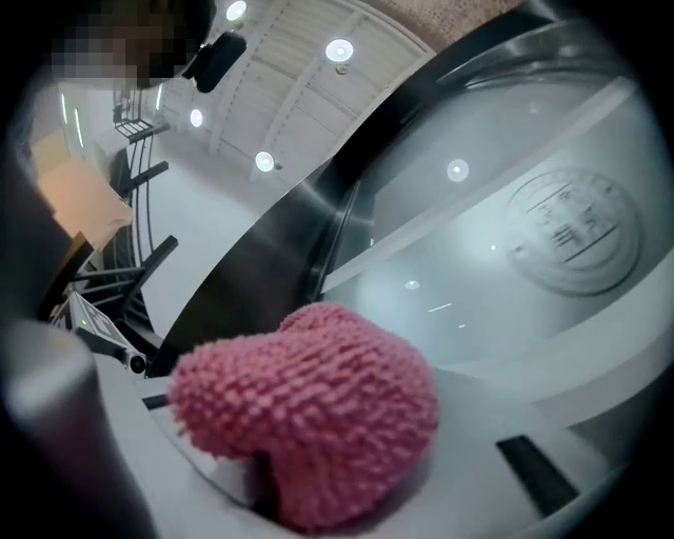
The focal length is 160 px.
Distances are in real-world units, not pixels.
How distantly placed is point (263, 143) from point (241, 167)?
1.13 metres

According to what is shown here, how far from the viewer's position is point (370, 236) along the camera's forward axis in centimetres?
29.4

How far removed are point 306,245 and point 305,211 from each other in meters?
0.16

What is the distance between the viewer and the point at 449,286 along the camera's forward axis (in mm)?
118

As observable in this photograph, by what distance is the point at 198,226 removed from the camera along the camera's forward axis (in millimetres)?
2828

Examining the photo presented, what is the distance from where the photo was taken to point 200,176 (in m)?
3.18

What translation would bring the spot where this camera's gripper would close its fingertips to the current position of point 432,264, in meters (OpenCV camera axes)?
(0.102, -0.057, 0.039)

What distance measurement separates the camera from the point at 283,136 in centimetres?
334.7

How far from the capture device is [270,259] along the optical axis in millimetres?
382

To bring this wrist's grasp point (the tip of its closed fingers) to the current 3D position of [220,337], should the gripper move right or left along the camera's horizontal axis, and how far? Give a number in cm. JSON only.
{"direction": "left", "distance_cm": 21.4}

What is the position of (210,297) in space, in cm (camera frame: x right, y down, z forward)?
(-25.5, 5.7, 26.6)

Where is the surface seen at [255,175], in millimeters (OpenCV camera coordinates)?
(-2528, -2897, 4171)

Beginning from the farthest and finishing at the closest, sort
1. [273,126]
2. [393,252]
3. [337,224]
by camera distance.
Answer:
[273,126], [337,224], [393,252]

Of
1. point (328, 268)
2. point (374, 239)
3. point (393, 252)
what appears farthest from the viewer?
point (328, 268)

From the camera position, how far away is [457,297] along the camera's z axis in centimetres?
10.7

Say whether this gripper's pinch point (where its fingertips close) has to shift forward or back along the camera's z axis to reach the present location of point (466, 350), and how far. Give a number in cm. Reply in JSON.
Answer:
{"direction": "back", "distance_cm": 2.5}

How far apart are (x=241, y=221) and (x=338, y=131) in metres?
3.27

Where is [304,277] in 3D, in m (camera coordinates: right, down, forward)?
(-0.087, 0.022, 0.417)

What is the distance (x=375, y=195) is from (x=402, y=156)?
7.60 inches

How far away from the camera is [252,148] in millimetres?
3627

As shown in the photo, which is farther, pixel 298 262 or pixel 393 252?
pixel 298 262

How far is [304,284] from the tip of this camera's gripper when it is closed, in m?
0.31

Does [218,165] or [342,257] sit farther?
[218,165]

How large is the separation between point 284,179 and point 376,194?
4767 millimetres

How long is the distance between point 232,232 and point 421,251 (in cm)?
415.7

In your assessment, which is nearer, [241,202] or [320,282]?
[320,282]

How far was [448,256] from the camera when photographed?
0.13 m
